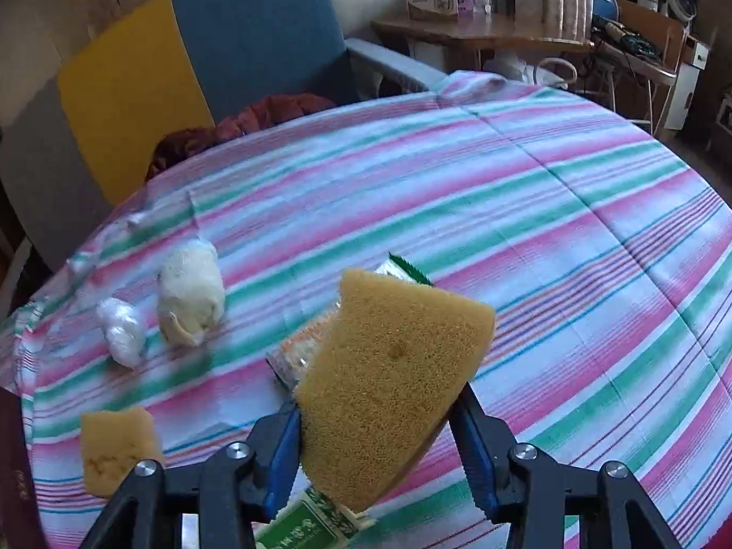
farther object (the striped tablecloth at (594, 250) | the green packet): The striped tablecloth.
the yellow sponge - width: 47 mm.
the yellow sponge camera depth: 96 mm.
